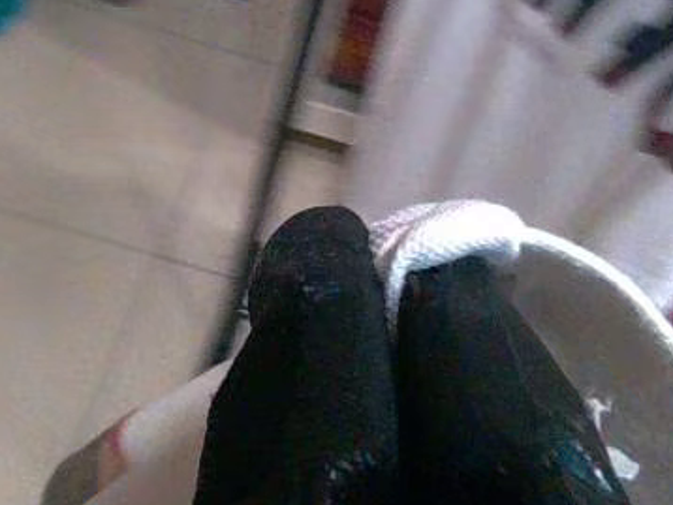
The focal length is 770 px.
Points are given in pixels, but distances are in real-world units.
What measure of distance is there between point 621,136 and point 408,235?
485 millimetres

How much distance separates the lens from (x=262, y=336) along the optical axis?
0.226 feet

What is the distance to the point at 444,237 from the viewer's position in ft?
0.27

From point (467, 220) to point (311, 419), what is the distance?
0.117ft

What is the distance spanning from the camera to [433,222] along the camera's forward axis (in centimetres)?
8.6

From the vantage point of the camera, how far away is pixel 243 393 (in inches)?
2.58

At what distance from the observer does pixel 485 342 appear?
6.9 cm

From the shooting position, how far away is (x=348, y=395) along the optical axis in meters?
0.06

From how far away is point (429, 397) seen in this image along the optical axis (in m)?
0.07

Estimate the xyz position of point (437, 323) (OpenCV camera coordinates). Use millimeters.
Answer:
(9, 6, 72)

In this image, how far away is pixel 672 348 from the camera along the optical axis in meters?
0.12

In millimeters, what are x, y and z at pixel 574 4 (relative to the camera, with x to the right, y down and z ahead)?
(168, -176, 533)

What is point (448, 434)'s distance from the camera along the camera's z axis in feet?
0.21

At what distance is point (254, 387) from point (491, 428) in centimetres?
2.0

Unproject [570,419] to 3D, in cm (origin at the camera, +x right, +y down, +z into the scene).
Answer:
(1.9, 1.3, 6.3)
